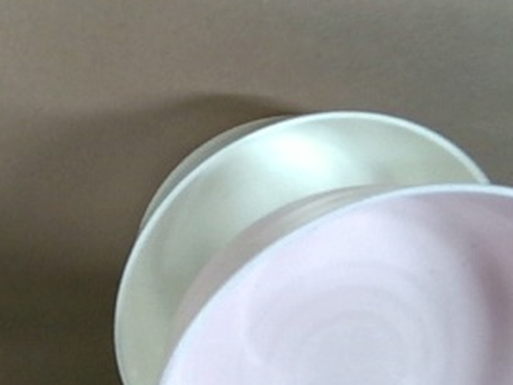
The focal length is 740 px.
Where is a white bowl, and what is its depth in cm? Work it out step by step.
Location: (262, 166)
Opposite edges: (116, 310), (408, 122)
Size in the image = √((408 - 116)² + (310 - 122)²) = 347 px
Real size ≈ 10.4 cm
Depth = focal length × real size / size in the image = 740 × 10.4 / 347 = 22.2 cm
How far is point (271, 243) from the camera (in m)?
0.16
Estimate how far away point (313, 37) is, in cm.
22.1
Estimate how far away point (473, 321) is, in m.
0.20
